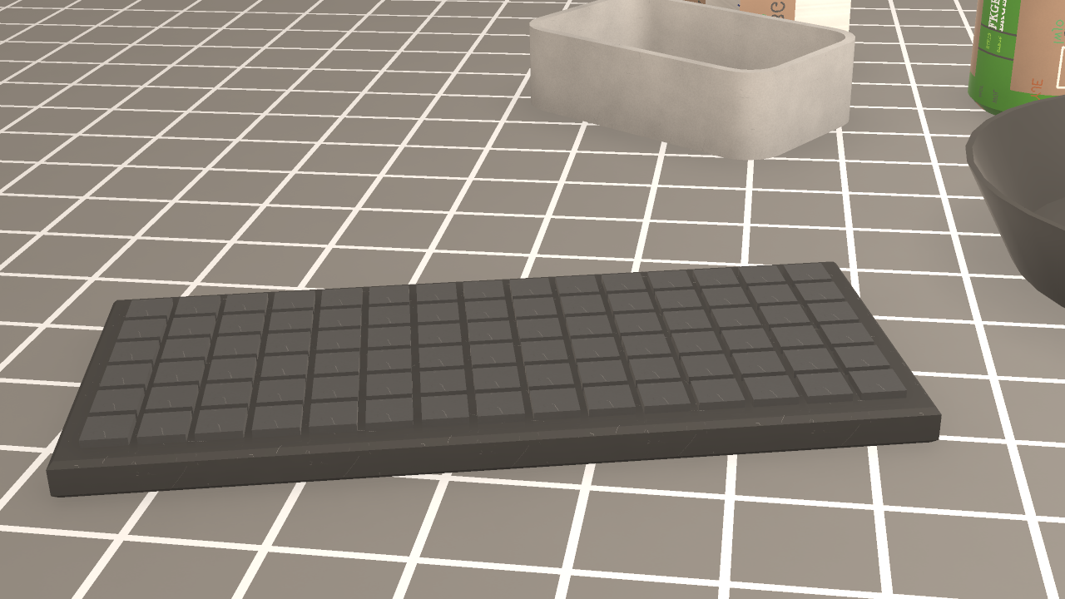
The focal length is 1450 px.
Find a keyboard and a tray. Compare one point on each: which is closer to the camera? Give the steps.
Keyboard: at (482, 378), depth ≈ 51.8 cm
Tray: at (689, 86), depth ≈ 77.5 cm
Depths: 51.8 < 77.5
Answer: keyboard
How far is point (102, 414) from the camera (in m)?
0.502
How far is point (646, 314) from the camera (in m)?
0.563
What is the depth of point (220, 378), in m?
0.521
